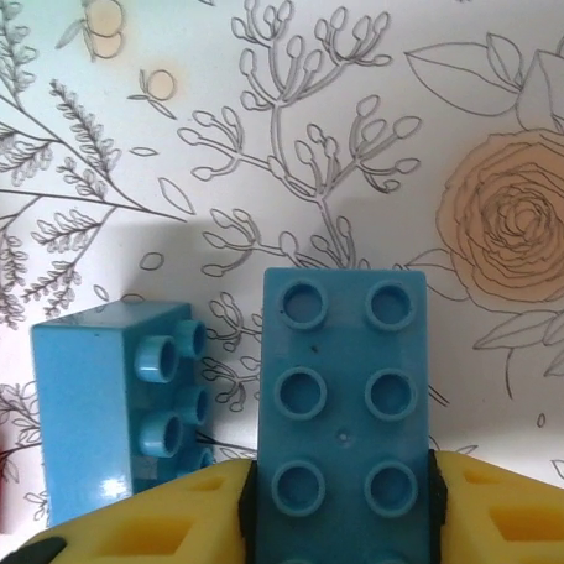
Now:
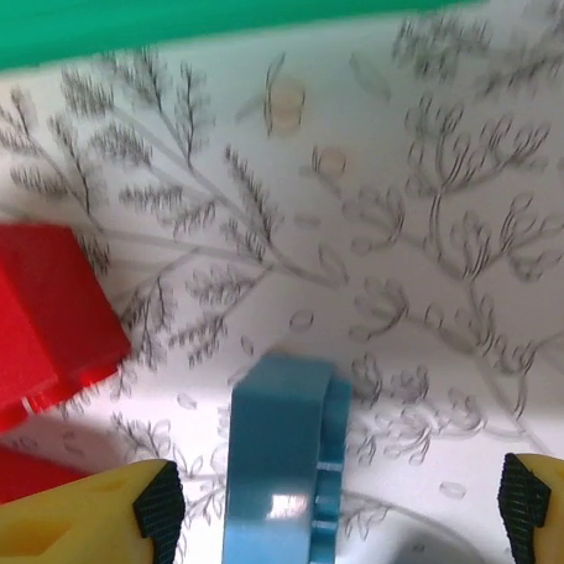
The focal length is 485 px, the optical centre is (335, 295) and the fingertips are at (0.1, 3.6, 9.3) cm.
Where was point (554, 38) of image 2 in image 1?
out of view
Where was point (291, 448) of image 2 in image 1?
[99, 391]
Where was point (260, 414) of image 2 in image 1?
[62, 356]
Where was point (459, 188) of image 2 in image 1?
[299, 97]
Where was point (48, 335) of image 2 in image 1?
out of view
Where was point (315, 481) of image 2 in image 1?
[129, 424]
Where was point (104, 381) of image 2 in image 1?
out of view
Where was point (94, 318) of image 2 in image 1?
out of view
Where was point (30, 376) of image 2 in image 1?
out of view
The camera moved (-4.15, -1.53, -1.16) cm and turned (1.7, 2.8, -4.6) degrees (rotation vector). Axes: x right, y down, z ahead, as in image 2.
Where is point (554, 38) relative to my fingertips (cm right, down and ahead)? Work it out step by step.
Same point in image 1: out of view, so can't triangulate
Depth by eye ≈ 11.6 cm
Right of the camera = (x - centre x) × depth / focal length = (554 - 335) × 11.6 / 485 = 5.2 cm
Down from the camera = (y - centre y) × depth / focal length = (38 - 295) × 11.6 / 485 = -6.1 cm
From the fingertips = (right, down, depth) - fingertips = (5.2, -6.1, 11.6) - (0.1, 3.6, 9.3) = (5.1, -9.7, 2.3) cm
Would closing now pinch that exact spot? no
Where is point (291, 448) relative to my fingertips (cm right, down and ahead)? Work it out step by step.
Same point in image 1: (99, 391)
Lens distortion: small
Without the rotation = (99, 391) rotated by (-1.7, -2.8, 4.6) degrees = (60, 388)
Shift in x = 60 - 291 = -231 px
Pixels from centre = 60 - 335 = -275 px
Depth = (focal length × move right - pixels from centre × move ahead) / shift = (485 × (-4.15) - (-275) × (-1.16)) / (-231) = (-2012.75 - 319) / (-231) = -2331.75 / (-231) = 10.1 cm
Right of the camera = (x - centre x) × depth / focal length = (291 - 335) × 10.1 / 485 = -0.9 cm
Down from the camera = (y - centre y) × depth / focal length = (448 - 295) × 10.1 / 485 = 3.2 cm
From the fingertips = (right, down, depth) - fingertips = (-0.9, 3.2, 10.1) - (0.1, 3.6, 9.3) = (-1.0, -0.4, 0.8) cm
Would closing now pinch that exact spot? maybe
